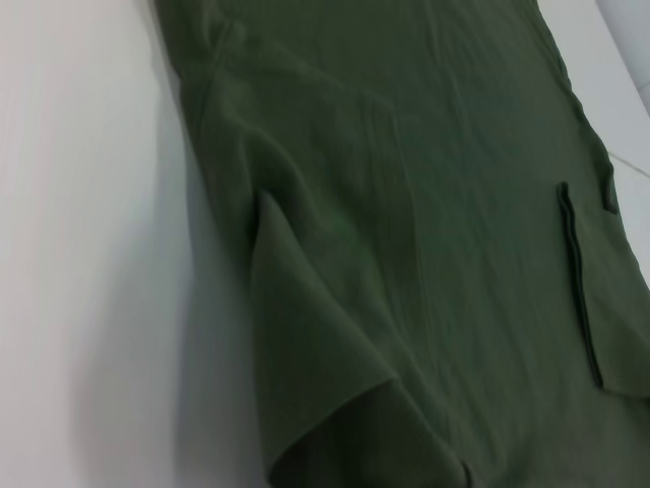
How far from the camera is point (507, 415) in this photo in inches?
12.28

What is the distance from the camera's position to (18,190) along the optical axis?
0.613ft

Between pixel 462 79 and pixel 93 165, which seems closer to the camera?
pixel 93 165

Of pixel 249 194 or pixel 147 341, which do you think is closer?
pixel 147 341

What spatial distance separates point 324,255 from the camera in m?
0.264

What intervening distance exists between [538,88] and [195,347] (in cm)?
46.6

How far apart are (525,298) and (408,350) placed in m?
0.136

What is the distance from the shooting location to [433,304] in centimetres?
30.7

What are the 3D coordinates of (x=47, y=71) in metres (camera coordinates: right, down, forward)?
(-0.092, -0.060, 0.212)

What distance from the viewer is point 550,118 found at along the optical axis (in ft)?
1.832

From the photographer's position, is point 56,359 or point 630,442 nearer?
point 56,359

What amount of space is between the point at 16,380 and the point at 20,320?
17 millimetres

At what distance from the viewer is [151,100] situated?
23.9cm

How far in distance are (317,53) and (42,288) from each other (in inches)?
8.10

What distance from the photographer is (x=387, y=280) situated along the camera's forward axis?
0.288 meters

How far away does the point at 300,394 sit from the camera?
200 millimetres

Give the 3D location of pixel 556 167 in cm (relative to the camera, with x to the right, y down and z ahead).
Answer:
(19.6, -6.7, 51.3)

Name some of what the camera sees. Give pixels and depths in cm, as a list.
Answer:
- shirt [406,202]: 31.8 cm
